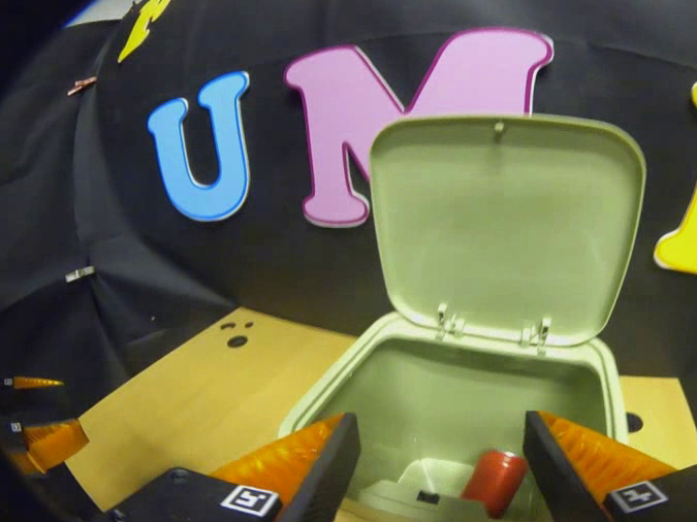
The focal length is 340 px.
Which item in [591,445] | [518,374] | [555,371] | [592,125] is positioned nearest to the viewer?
[591,445]

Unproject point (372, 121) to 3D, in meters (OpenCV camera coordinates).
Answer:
(0.020, -0.199, 0.384)

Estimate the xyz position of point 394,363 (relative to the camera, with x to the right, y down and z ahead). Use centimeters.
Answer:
(4.1, 11.1, 30.1)

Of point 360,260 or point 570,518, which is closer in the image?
point 570,518

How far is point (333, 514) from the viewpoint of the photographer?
0.283 ft

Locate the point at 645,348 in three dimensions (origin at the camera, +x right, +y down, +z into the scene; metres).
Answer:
(0.454, 0.154, 0.343)

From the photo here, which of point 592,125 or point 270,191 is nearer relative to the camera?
point 592,125

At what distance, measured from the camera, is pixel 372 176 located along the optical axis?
9.31 inches

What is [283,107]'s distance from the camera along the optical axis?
1.445 feet

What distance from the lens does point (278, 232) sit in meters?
0.585

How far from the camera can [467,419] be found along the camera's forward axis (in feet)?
1.032

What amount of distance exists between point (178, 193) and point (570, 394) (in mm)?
764

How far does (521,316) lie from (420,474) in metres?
0.302

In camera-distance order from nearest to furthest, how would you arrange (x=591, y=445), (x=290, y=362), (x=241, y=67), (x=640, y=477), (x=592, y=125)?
(x=640, y=477) → (x=591, y=445) → (x=592, y=125) → (x=241, y=67) → (x=290, y=362)

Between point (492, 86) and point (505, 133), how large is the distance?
18.3 cm

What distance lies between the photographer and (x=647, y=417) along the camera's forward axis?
29.9 centimetres

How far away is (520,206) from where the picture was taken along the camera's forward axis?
0.190 metres

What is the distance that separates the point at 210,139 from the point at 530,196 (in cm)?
54.1

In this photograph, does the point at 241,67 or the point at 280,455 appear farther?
the point at 241,67

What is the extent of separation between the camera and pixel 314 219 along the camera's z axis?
0.519 metres

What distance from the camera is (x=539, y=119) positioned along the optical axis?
0.153 meters

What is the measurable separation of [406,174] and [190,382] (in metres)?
0.645

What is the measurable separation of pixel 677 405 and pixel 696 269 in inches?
11.62
